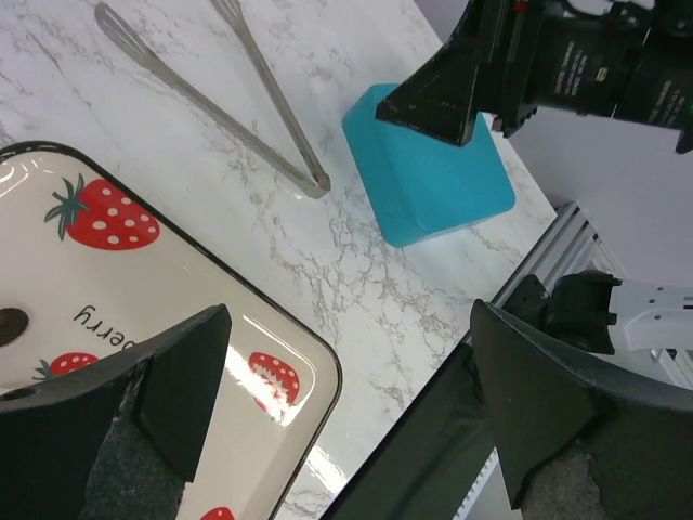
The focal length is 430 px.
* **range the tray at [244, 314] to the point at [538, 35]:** 32.2 cm
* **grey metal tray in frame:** No
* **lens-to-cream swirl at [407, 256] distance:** Not in frame
